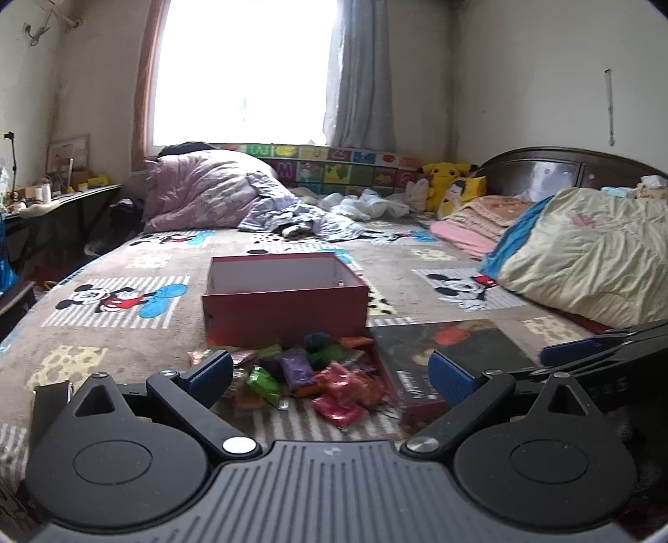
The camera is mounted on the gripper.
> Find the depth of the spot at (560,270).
67 cm, roughly.
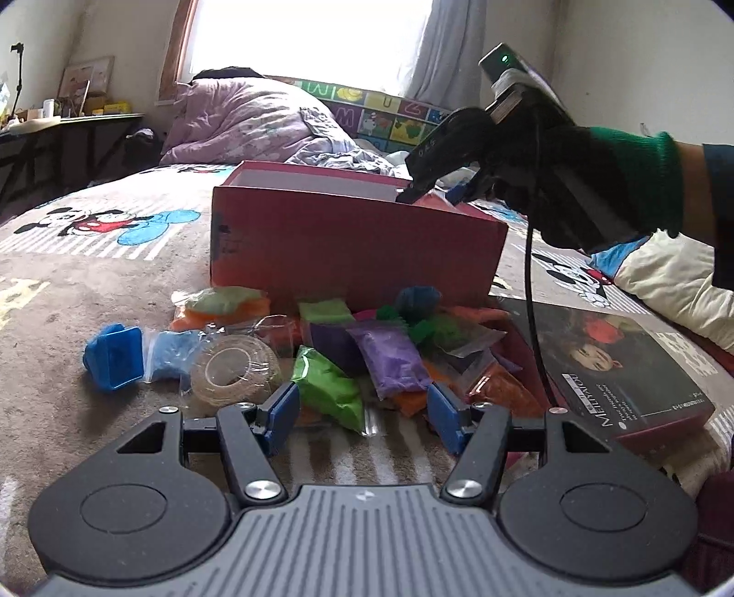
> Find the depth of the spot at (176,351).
20 cm, roughly.
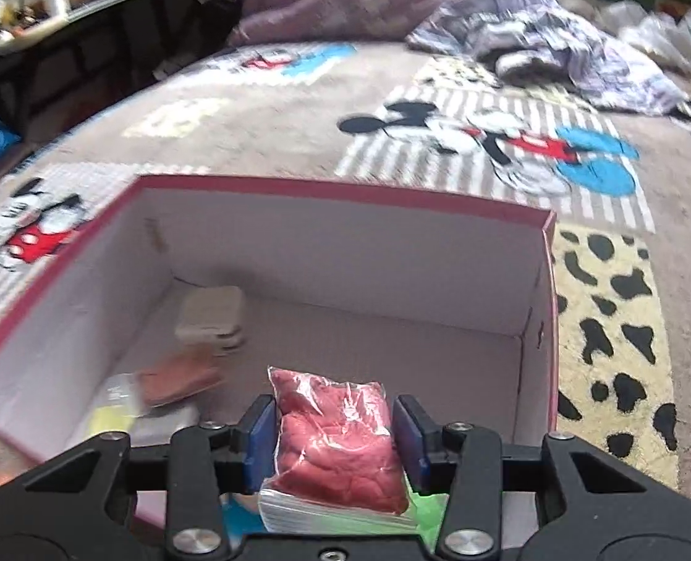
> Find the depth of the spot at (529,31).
72 cm, roughly.
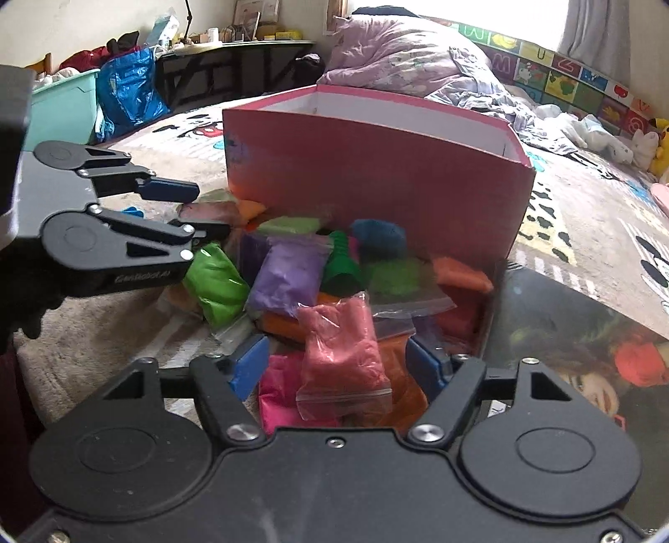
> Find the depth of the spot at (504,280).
20 cm, roughly.
